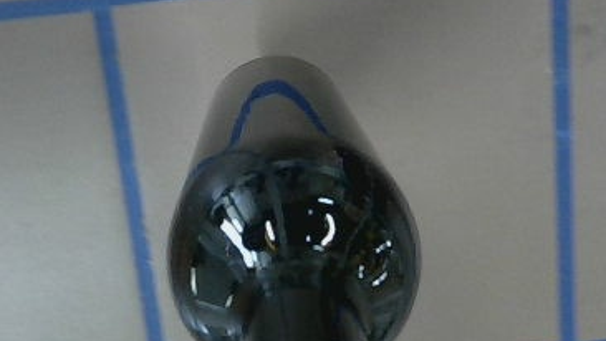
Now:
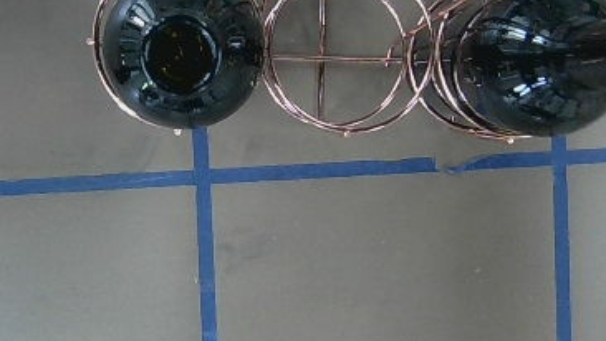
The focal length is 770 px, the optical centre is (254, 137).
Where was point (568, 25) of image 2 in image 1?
out of view
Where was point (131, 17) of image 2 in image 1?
out of view
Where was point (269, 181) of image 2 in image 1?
out of view
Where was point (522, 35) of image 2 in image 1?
out of view
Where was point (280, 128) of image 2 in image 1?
out of view
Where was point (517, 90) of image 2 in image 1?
out of view
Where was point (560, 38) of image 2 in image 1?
out of view
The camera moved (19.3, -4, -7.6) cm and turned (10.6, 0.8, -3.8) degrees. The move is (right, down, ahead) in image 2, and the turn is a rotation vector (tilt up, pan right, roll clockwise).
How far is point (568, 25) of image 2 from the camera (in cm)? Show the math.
In image 1: out of view, so can't triangulate
Depth by eye ≈ 32.5 cm
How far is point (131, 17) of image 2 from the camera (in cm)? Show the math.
In image 1: out of view, so can't triangulate
Depth by eye ≈ 32.9 cm
